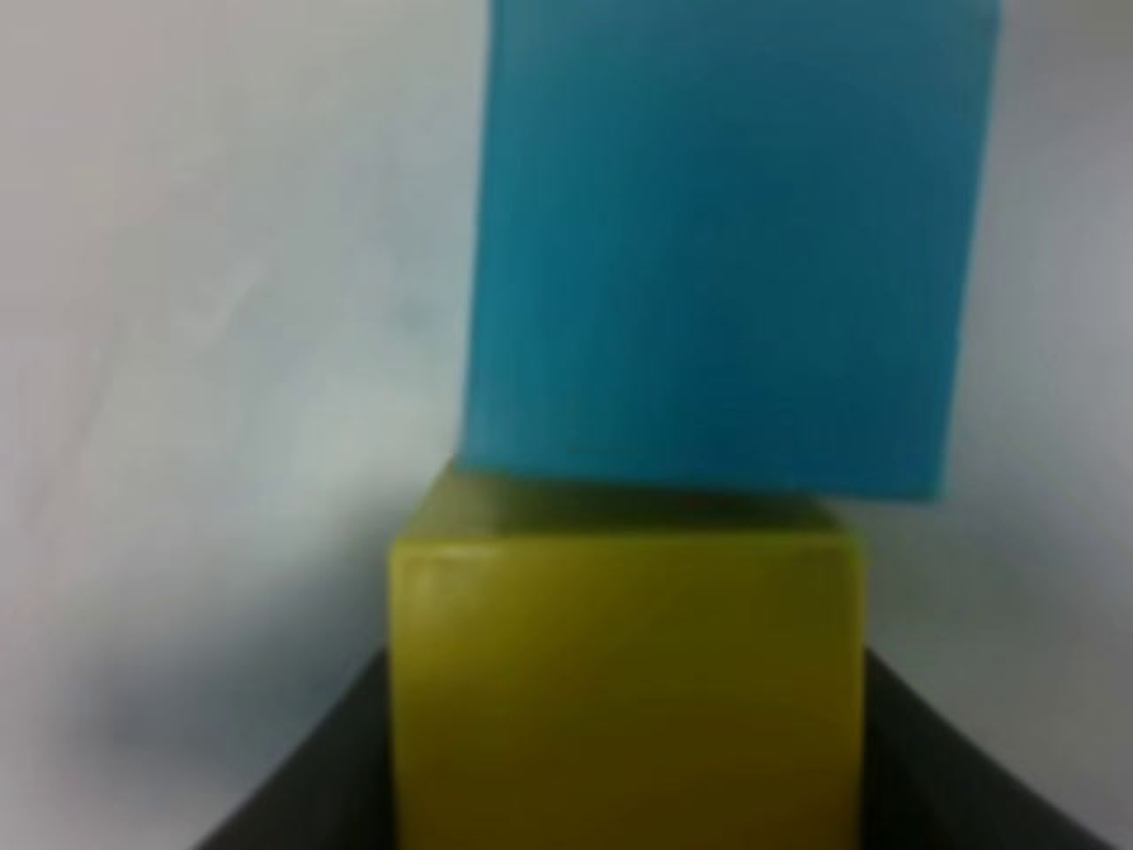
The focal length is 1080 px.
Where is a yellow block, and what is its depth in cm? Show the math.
Position in the image: (627, 682)
Endpoints: (392, 660), (863, 660)
Apparent size = 863 - 392 = 471 px
Real size ~ 4.3 cm
Distance = focal length * real size / apparent size = 1080 * 4.3 / 471 = 9.9 cm
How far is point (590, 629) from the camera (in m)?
0.097
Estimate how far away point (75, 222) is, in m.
0.130
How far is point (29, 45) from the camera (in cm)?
12.9
